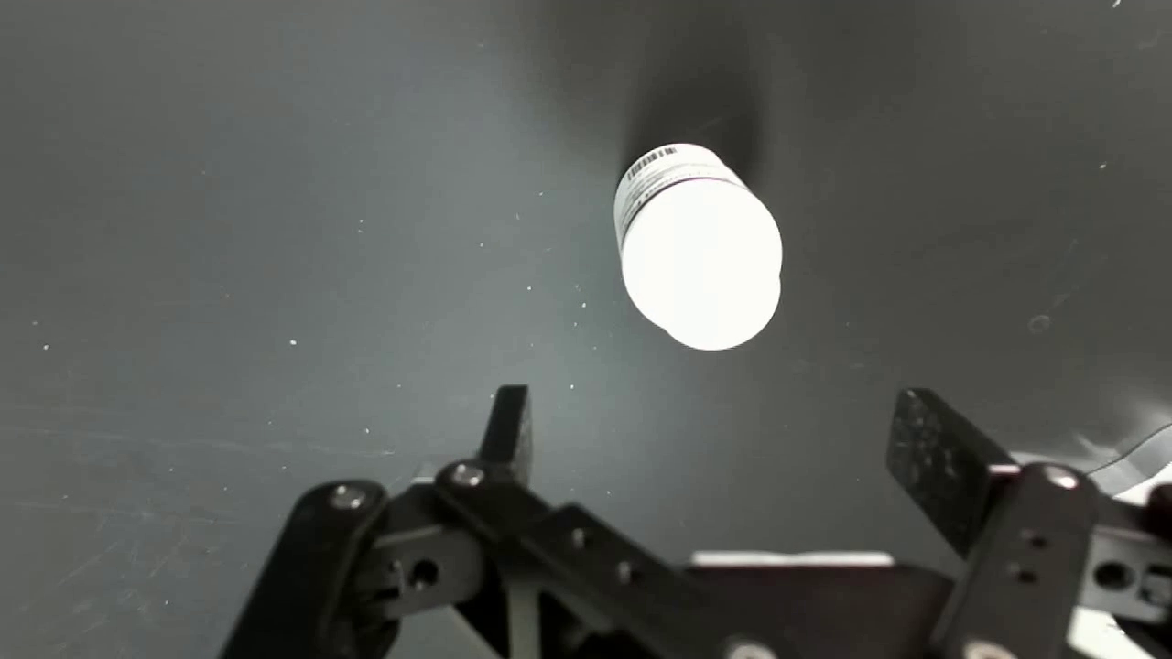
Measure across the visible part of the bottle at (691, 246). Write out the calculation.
Actual span ≈ 5.1 cm
Edge pixels: (621, 258), (779, 233)
Apparent span = √((779 − 621)² + (258 − 233)²) = 160 px
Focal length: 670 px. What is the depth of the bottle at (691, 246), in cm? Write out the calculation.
Depth = focal length × actual span / apparent span = 670 × 5.1 / 160 = 21.4 cm
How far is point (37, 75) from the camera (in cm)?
27.4
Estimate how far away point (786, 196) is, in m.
0.301
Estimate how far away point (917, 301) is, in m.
0.325
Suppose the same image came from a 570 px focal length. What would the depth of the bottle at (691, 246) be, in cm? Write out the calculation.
Depth = focal length × actual span / apparent span = 570 × 5.1 / 160 = 18.2 cm
